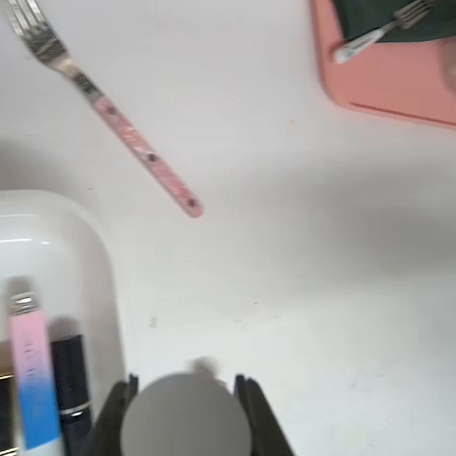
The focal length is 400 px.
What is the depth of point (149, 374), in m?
0.28
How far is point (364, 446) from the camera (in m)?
0.33
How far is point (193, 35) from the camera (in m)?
0.36
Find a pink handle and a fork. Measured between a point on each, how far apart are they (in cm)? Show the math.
Pink handle: pixel (132, 138), depth ≈ 30.6 cm
Fork: pixel (34, 30), depth ≈ 30.0 cm
Offset in the image plane ≈ 10.6 cm
Depth offset = 30.6 − 30.0 = 0.6 cm
Distance = √(offset in the image plane² + depth offset²) = √(10.6² + 0.6²) = 10.6 cm
